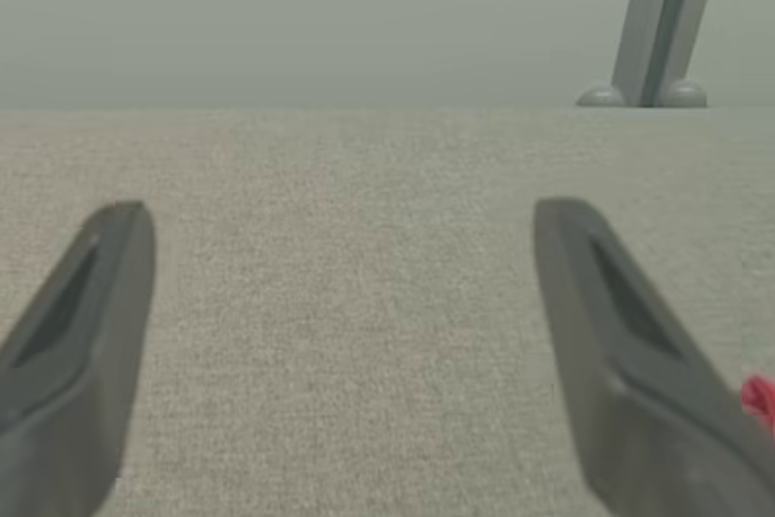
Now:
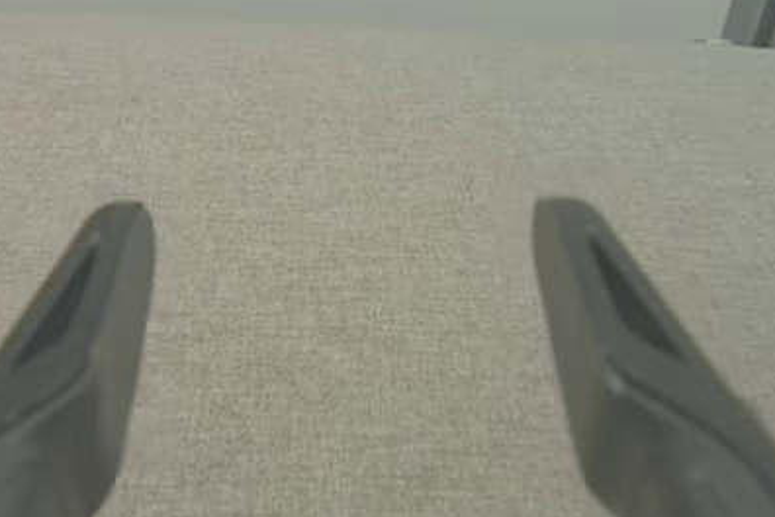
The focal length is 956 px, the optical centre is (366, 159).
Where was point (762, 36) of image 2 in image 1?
[648, 93]
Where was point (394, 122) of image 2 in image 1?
[254, 217]
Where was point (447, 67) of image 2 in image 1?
[314, 152]
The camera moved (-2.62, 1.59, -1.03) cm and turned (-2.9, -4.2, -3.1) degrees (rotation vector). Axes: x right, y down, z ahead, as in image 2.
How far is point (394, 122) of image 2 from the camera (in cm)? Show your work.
In image 1: (254, 217)
Lens distortion: small
Without the rotation = (254, 217) rotated by (2.9, 4.2, 3.1) degrees = (323, 164)
Disparity in x = 323 - 394 = -71 px
Pixels from centre = 323 - 366 = -43 px
Depth = (focal length * move right - pixels from centre * move ahead) / disparity = (956 * (-2.62) - (-43) * (-1.03)) / (-71) = (-2504.72 - 44.29) / (-71) = -2549.01 / (-71) = 35.9 cm
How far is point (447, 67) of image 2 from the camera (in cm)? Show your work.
In image 1: (314, 152)
Lens distortion: small
Without the rotation = (314, 152) rotated by (2.9, 4.2, 3.1) degrees = (386, 103)
Disparity in x = 386 - 447 = -61 px
Pixels from centre = 386 - 366 = 20 px
Depth = (focal length * move right - pixels from centre * move ahead) / disparity = (956 * (-2.62) - 20 * (-1.03)) / (-61) = (-2504.72 - (-20.6)) / (-61) = -2484.12 / (-61) = 40.7 cm
